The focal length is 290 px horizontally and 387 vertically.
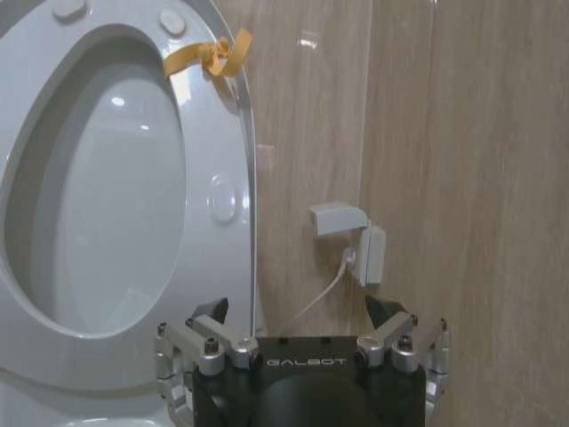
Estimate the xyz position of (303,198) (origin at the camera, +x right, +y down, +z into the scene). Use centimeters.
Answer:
(4.1, -3.4, 70.1)

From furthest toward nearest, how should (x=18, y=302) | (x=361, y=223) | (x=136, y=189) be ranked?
(x=361, y=223) → (x=136, y=189) → (x=18, y=302)

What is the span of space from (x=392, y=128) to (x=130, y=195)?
517 millimetres

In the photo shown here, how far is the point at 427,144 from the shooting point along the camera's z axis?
0.513 metres

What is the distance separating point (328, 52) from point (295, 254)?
379 mm

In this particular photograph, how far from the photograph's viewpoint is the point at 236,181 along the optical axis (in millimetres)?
354

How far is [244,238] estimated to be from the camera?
0.344 metres

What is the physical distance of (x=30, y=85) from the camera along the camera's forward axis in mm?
347

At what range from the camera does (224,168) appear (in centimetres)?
35.7

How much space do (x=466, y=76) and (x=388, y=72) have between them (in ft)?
0.791

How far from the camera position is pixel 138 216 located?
39.5cm

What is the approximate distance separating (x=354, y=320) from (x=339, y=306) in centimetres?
4.5

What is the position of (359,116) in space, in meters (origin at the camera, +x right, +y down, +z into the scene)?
(0.181, -0.186, 0.713)

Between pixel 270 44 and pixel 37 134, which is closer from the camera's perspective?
pixel 37 134

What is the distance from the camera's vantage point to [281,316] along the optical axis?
0.703m

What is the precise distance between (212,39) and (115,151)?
179mm

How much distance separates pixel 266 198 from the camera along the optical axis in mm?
693

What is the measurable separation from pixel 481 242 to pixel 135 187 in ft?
1.580

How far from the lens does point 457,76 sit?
17.95 inches

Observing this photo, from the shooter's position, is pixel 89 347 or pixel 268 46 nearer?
pixel 89 347

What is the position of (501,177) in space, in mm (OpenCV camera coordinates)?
(280, -39, 372)

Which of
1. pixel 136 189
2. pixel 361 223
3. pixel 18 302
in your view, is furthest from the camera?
pixel 361 223

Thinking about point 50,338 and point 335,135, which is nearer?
point 50,338
